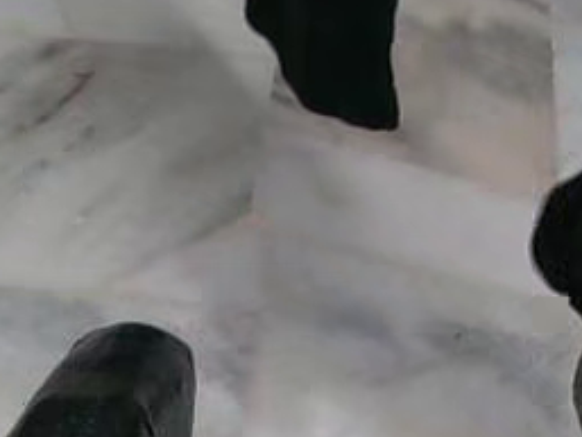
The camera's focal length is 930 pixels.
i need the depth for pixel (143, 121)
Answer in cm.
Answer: approx. 90.5 centimetres
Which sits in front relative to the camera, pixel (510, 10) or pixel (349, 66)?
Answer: pixel (349, 66)
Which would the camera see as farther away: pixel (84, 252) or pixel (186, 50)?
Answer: pixel (186, 50)
